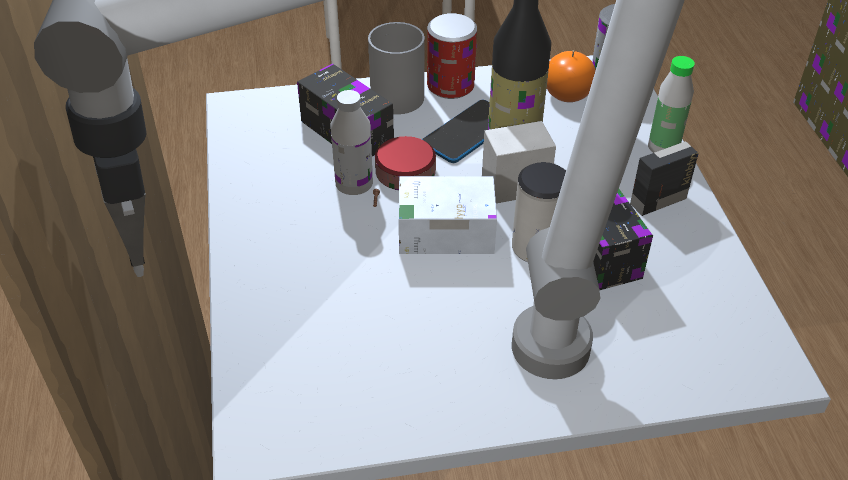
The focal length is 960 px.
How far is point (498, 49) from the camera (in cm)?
124.4
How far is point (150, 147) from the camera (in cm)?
144.6
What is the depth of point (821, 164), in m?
2.664
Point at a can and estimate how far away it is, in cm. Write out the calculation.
Pixel: (404, 160)
Opposite edges: (375, 171), (433, 150)
Size in the image = √((433 − 375)² + (171 − 150)²) = 62 px
Actual size ≈ 8.7 cm
Distance = focal length × actual size ÷ size in the image = 960 × 8.7 ÷ 62 = 134.7 cm
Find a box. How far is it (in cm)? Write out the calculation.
Pixel: (514, 155)
Opposite edges: (482, 168), (554, 156)
Size in the image = √((554 − 482)² + (168 − 156)²) = 73 px
Actual size ≈ 10.0 cm
Distance = focal length × actual size ÷ size in the image = 960 × 10.0 ÷ 73 = 131.5 cm
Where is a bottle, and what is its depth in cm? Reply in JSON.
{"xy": [672, 105], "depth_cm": 132.0}
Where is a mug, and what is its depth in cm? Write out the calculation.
Pixel: (397, 67)
Opposite edges: (396, 22), (396, 113)
Size in the image = 113 − 22 = 91 px
Actual size ≈ 13.5 cm
Distance = focal length × actual size ÷ size in the image = 960 × 13.5 ÷ 91 = 142.4 cm
